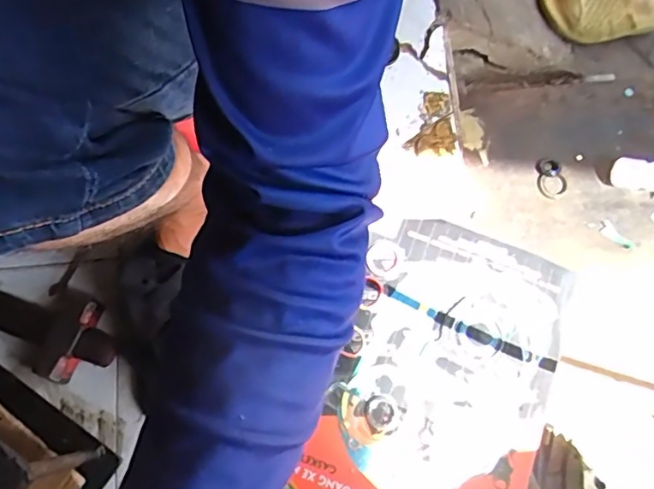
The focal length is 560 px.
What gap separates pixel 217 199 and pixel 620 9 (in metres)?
0.913

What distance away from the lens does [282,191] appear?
23.4 centimetres

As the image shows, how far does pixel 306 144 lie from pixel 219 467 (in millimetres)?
134

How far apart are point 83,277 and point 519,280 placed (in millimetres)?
486

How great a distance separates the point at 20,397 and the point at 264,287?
1.505 ft

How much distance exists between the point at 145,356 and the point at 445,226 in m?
0.353

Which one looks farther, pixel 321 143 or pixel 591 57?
pixel 591 57

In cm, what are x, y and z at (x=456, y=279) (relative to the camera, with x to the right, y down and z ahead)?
(14.4, 4.0, 62.1)

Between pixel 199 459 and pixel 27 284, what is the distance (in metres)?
0.495

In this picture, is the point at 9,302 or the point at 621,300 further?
the point at 621,300

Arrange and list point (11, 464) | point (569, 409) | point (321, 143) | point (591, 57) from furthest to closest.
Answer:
point (591, 57), point (569, 409), point (11, 464), point (321, 143)

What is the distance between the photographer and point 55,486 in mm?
519

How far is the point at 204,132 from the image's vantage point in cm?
24.5

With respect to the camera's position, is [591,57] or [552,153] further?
[591,57]

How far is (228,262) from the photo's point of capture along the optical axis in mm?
249

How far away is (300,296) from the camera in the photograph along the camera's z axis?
241 mm

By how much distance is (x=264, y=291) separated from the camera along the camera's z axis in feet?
0.792

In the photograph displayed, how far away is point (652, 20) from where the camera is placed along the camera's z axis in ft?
3.312

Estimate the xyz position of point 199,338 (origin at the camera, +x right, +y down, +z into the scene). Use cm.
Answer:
(-5.5, 4.1, 24.5)

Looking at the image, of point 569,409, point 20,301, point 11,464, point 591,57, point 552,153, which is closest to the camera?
point 11,464

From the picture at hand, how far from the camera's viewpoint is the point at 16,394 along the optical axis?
57.5 cm

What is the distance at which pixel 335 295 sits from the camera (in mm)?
250

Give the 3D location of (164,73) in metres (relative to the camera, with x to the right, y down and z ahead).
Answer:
(-0.088, -0.092, 0.306)
